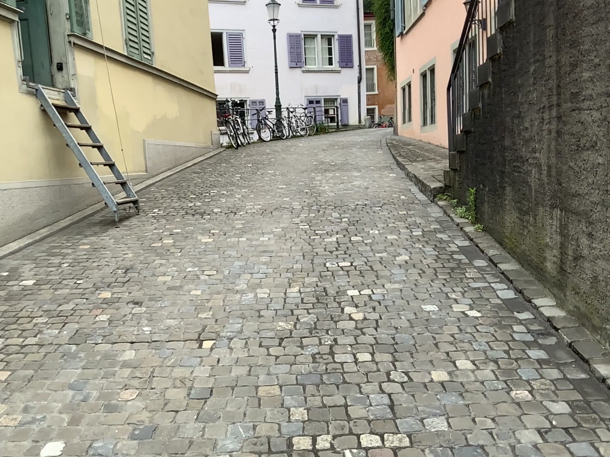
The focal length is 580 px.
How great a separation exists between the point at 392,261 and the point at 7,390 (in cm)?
281

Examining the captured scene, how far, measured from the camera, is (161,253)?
4.89 meters

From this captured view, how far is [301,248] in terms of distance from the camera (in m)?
4.92

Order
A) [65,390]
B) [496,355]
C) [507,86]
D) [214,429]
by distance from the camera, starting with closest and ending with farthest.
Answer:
[214,429] → [65,390] → [496,355] → [507,86]

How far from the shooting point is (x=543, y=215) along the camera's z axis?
12.1 feet

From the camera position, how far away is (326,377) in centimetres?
285

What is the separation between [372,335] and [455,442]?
39.7 inches

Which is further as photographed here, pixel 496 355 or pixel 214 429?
pixel 496 355

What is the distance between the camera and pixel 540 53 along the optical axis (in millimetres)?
3647

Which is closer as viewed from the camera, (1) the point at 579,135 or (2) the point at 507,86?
(1) the point at 579,135

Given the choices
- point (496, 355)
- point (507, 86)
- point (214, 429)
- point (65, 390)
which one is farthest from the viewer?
point (507, 86)

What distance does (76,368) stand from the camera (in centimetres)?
295

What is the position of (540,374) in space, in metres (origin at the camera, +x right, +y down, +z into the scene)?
(1.13, 0.70, 2.86)

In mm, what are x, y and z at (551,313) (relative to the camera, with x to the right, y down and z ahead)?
(1449, 503, 3507)

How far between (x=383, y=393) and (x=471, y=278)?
5.63ft

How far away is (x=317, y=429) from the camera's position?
7.97 feet

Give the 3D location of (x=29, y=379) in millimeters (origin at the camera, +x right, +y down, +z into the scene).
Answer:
(-1354, 746, 2837)

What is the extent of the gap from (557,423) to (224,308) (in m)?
2.00

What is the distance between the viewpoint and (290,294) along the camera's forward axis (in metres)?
3.91

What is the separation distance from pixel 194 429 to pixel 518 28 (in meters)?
3.31

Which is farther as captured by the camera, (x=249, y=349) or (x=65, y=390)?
(x=249, y=349)

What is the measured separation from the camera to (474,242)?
495 cm

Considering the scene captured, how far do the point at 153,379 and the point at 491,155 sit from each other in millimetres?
3258
